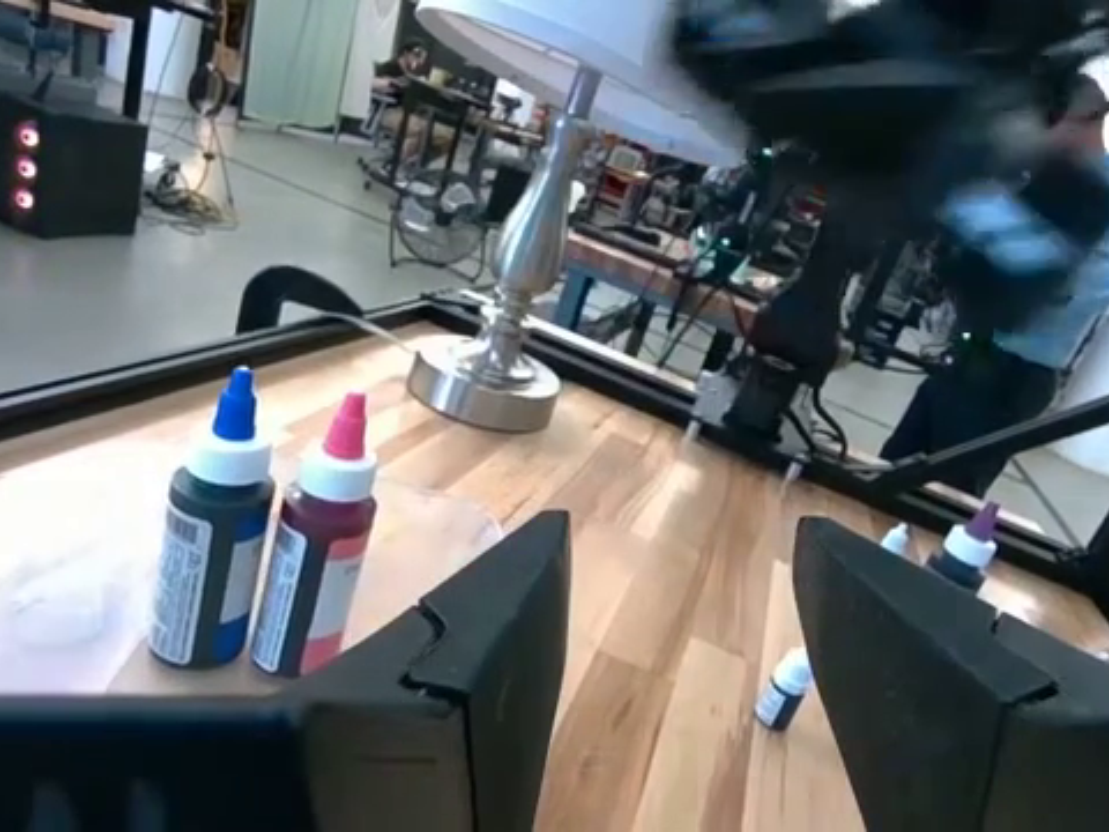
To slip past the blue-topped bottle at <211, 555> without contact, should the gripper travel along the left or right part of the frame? right
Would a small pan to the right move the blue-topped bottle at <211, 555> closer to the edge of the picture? yes
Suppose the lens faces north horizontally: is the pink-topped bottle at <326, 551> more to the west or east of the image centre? west
